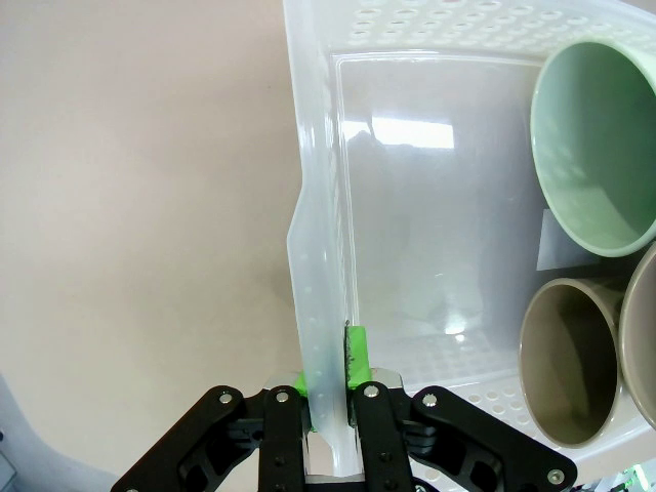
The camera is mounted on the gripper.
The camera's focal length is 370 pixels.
What is the distance between the camera and the pale mint green tumbler at (600, 144)? (in millimeters)
That's 152 millimetres.
How much distance separates the camera from the spot at (46, 97)? (in millimeters)
The depth is 192 millimetres.
What's the camera depth reading for the spot at (12, 199)? (in millimeters)
Its depth is about 222 millimetres.
What's the distance from my viewpoint to the spot at (583, 189)? (in millimeters)
About 161 millimetres from the camera.
which is nearer, the spot at (552, 41) or the spot at (191, 152)
It's the spot at (552, 41).
